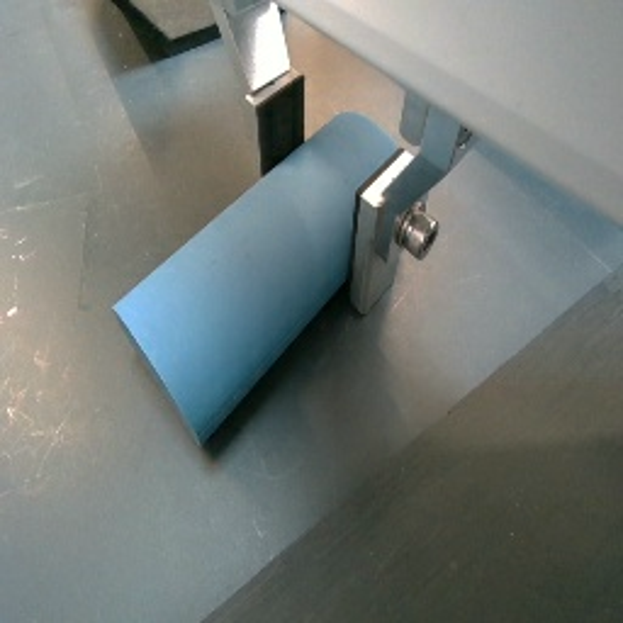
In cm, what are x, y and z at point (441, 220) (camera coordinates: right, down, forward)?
(5.7, -2.8, 15.7)

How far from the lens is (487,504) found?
7.8 cm

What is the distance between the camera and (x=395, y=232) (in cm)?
12.0

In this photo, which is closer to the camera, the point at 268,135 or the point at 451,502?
the point at 451,502

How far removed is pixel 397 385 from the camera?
124 mm

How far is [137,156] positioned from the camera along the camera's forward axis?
175 millimetres

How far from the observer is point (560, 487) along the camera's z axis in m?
0.073

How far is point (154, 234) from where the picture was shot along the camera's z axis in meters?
0.154

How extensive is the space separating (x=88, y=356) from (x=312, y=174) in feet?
0.298

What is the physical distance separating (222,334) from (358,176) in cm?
6.5

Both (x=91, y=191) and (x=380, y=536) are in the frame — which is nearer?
(x=380, y=536)

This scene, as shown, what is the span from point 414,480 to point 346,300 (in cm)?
5.8

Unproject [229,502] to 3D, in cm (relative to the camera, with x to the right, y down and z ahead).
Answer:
(-2.1, 4.1, 10.8)

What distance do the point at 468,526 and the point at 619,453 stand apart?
0.101ft

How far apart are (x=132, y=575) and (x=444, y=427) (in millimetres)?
90

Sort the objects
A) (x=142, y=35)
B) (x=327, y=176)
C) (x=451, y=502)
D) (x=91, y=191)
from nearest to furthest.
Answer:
(x=451, y=502) → (x=327, y=176) → (x=91, y=191) → (x=142, y=35)

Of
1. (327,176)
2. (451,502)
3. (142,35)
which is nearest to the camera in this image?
(451,502)

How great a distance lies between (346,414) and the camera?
12.0cm

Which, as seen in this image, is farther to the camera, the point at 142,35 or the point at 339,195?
the point at 142,35

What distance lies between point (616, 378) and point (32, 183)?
0.716ft

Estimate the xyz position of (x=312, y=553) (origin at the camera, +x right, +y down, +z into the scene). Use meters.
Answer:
(0.002, 0.044, 0.092)

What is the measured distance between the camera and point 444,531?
0.255ft

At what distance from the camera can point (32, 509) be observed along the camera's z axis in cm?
10.7
